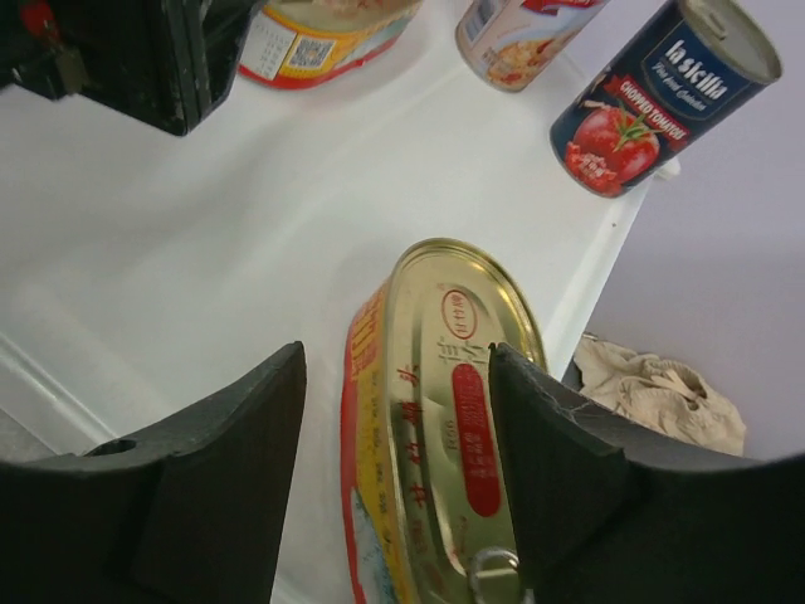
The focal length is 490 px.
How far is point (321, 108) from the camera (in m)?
0.242
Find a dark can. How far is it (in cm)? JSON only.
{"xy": [699, 59], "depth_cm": 25.1}
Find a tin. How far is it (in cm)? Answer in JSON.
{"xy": [423, 493], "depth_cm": 14.3}
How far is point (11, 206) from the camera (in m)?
0.154
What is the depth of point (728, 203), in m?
0.532
